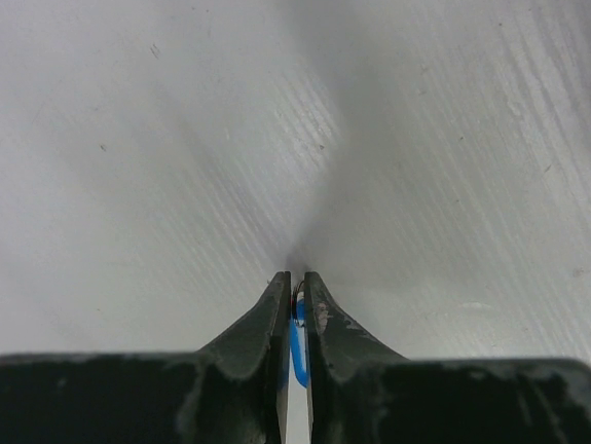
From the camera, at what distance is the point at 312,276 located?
0.441 feet

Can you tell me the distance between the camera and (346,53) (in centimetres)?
11.7

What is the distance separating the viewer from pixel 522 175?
0.117 metres

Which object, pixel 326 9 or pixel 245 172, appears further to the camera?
pixel 245 172

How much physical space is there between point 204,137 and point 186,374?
0.377 ft

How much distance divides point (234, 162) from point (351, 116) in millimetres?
43

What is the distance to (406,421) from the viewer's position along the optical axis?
0.030 m

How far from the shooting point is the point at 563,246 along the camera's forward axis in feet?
0.402

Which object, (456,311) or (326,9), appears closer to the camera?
(326,9)

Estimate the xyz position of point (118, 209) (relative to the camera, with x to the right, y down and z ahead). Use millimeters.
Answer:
(-71, -5, 161)

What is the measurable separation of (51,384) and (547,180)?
0.128 metres

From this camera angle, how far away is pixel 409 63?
113 mm

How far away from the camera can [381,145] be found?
0.125 meters

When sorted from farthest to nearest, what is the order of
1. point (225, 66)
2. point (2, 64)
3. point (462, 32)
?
point (2, 64)
point (225, 66)
point (462, 32)

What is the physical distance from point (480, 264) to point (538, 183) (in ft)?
0.103

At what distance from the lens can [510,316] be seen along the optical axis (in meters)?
0.137

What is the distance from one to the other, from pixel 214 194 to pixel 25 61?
8.2 centimetres

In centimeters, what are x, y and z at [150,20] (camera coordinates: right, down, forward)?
(-4.6, -6.4, 12.7)

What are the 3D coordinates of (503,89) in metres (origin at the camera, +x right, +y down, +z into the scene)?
(0.057, -0.037, 0.110)

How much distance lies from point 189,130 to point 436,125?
8.1 cm

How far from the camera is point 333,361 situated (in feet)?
0.232

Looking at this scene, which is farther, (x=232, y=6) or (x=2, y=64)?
(x=2, y=64)

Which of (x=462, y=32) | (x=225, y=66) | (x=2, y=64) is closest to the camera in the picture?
(x=462, y=32)
